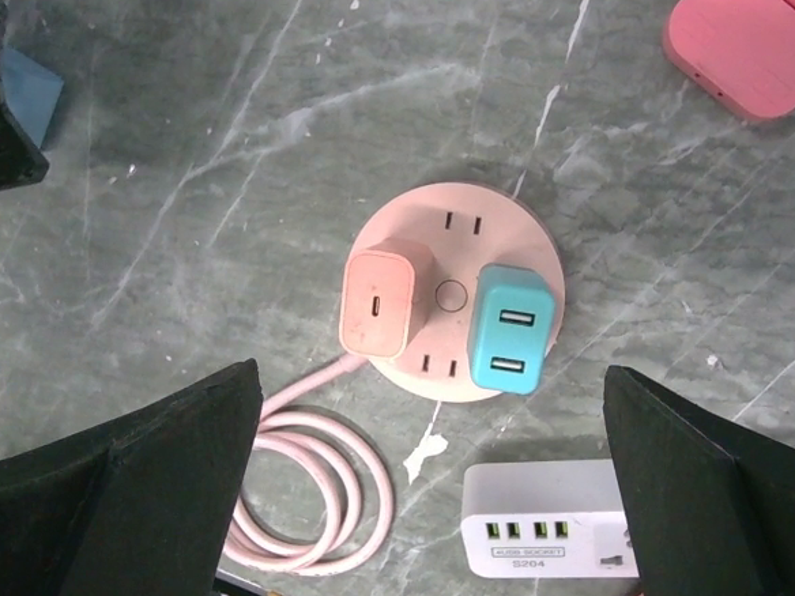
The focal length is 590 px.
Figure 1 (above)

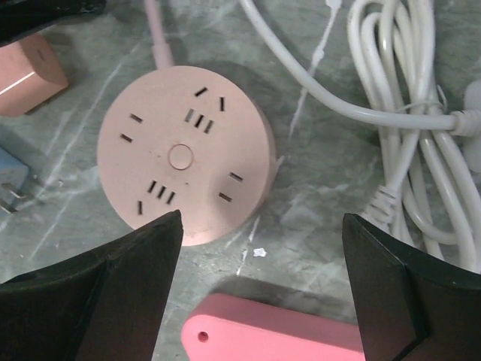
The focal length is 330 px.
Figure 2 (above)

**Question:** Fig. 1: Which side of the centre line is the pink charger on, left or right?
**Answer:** right

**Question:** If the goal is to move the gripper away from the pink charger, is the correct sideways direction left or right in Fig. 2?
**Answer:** right

